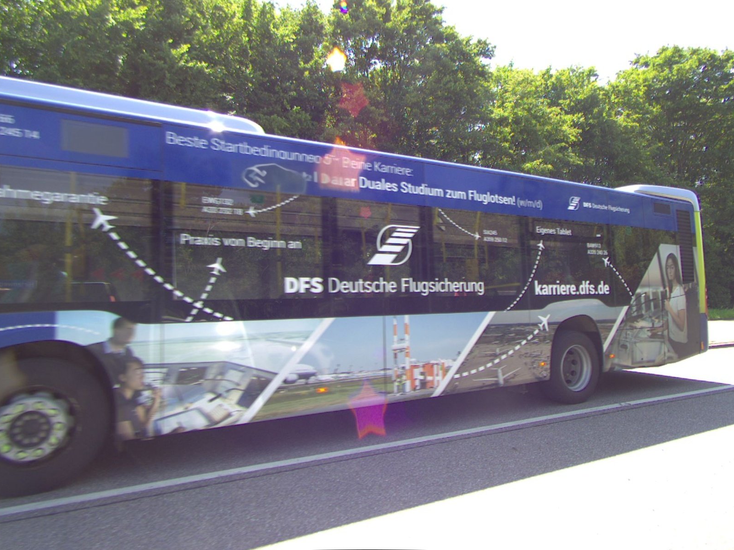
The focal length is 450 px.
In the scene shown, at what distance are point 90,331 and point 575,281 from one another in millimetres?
6011

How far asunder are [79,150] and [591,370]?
6253 mm

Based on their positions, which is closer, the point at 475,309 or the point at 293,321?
the point at 293,321

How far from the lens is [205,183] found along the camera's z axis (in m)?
3.89

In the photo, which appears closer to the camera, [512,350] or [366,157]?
[366,157]

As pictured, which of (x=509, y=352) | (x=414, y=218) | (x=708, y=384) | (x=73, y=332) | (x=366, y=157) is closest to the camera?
(x=73, y=332)

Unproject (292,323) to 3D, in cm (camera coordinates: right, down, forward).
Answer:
(-69, 44, 419)

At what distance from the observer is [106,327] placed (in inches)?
137

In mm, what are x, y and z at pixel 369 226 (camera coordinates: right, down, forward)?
(35, -732, 7144)

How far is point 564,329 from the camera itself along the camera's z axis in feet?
19.3

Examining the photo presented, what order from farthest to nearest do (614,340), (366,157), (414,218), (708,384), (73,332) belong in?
1. (708,384)
2. (614,340)
3. (414,218)
4. (366,157)
5. (73,332)

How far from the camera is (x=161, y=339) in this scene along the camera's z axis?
4.21 metres

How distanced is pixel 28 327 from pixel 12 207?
83 centimetres

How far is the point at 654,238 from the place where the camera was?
8067mm

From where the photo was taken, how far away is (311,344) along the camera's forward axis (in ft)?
14.0

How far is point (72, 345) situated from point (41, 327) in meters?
0.24

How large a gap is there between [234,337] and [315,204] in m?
2.90

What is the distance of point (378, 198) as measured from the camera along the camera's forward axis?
475 cm

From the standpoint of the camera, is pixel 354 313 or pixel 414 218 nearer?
pixel 354 313

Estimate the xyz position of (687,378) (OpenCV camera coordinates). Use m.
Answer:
(5.26, 1.64, 7.34)

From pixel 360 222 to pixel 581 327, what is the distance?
3.45 meters

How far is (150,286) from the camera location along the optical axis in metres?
3.71

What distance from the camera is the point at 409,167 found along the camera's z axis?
4933 millimetres
